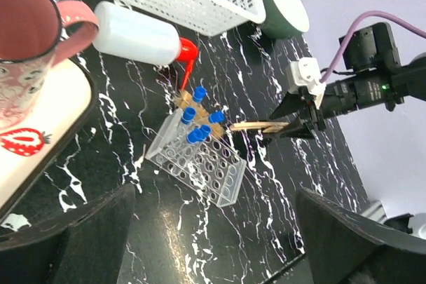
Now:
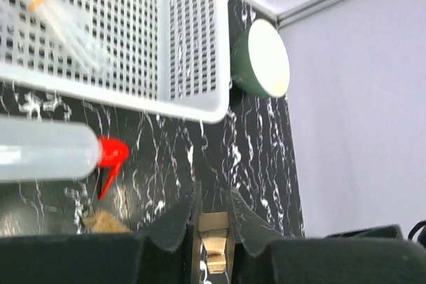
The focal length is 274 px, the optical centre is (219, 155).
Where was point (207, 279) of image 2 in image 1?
[275, 178]
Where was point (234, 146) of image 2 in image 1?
[274, 79]
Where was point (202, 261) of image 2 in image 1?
[268, 161]
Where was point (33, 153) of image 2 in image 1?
[140, 29]
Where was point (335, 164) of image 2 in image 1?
hidden
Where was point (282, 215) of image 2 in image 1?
[330, 144]
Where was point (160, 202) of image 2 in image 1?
[225, 106]
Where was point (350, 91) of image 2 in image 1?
hidden
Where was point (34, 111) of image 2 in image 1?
hidden
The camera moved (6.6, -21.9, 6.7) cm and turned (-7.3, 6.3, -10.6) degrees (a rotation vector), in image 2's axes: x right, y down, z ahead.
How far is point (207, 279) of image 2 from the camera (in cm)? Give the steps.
In image 1: (275, 178)
Lens distortion: small
Corrected for the turn = (275, 178) rotated by (7.3, -6.3, 10.6) degrees = (242, 150)
Shift in y = 150 - 279 = -129 px
Pixels from centre = 150 - 155 = -5 px
Depth = (focal length × move down - pixels from centre × move ahead) / shift = (274 × (-21.9) - (-5) × 6.7) / (-129) = (-6000.6 - (-33.5)) / (-129) = -5967.1 / (-129) = 46.3 cm
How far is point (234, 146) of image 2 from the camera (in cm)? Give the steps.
In image 1: (274, 79)
Lens distortion: small
Corrected for the turn = (274, 79) rotated by (7.3, -6.3, 10.6) degrees = (262, 51)
Shift in y = 51 - 146 = -95 px
Pixels from centre = 51 - 155 = -104 px
Depth = (focal length × move down - pixels from centre × move ahead) / shift = (274 × (-21.9) - (-104) × 6.7) / (-95) = (-6000.6 - (-696.8)) / (-95) = -5303.8 / (-95) = 55.8 cm
